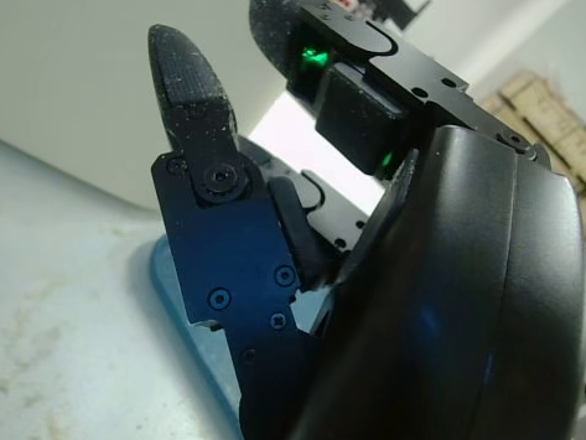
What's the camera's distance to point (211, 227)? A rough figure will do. 7 cm
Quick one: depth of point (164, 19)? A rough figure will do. 16 cm
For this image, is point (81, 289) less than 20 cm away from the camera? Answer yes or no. Yes
